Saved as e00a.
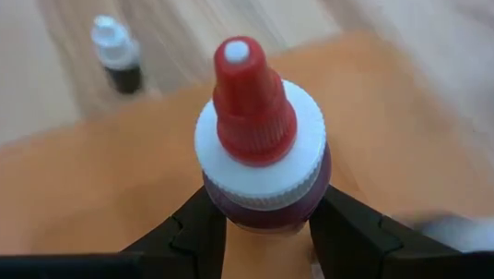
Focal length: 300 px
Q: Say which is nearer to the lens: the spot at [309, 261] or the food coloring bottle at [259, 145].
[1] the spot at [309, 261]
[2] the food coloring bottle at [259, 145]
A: 2
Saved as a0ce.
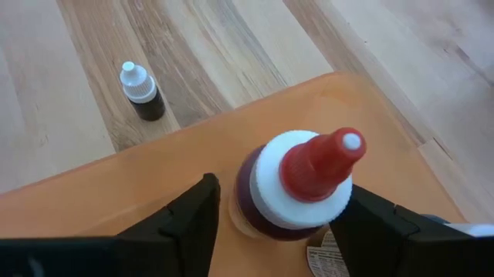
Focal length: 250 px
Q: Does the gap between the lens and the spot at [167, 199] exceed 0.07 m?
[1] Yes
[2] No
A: 1
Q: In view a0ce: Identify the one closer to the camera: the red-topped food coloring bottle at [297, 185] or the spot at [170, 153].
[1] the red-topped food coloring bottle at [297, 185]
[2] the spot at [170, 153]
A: 1
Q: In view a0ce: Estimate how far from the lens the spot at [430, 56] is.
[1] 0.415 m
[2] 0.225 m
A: 2
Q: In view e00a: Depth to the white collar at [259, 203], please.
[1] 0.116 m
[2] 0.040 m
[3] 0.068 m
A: 3
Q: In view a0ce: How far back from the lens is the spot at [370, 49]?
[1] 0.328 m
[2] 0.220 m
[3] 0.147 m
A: 2
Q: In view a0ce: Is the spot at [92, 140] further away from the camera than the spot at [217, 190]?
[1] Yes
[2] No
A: 1
